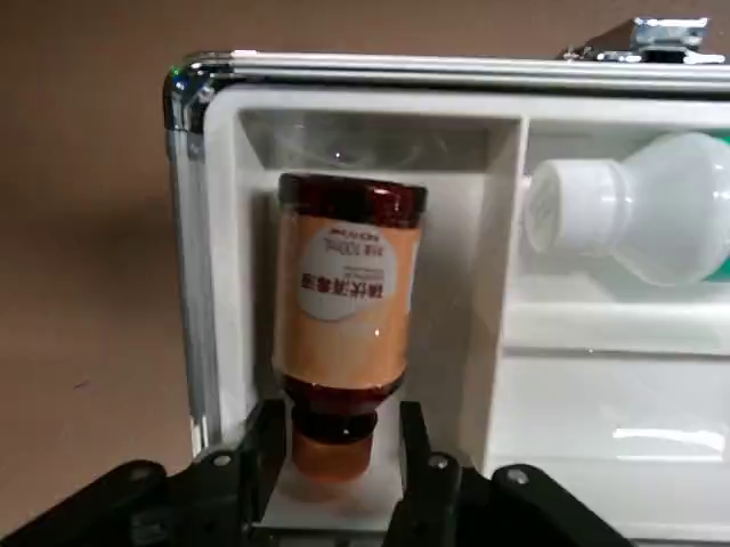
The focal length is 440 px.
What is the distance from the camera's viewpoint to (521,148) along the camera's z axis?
0.393 feet

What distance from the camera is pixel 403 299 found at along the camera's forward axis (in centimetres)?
12.3

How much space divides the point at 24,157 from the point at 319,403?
222mm

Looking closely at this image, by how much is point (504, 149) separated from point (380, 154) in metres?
0.041

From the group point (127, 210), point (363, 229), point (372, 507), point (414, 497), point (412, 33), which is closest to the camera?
point (414, 497)

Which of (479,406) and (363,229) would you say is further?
(479,406)

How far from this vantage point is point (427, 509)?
0.083m

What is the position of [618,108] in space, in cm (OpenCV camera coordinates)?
(6.6, -4.5, 11.5)

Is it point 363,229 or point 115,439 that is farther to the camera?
point 115,439

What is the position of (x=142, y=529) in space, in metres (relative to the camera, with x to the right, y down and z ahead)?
(-0.050, 0.055, 0.097)

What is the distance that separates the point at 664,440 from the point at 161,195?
0.264 meters

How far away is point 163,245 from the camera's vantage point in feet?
0.793

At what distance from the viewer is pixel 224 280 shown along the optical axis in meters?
0.129

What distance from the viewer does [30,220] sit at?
0.783 ft

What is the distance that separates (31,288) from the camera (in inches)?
9.78

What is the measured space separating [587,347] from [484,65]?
94 millimetres

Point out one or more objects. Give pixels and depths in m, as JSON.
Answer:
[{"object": "case", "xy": [195, 296], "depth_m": 0.126}]

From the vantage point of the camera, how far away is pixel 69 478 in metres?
0.280
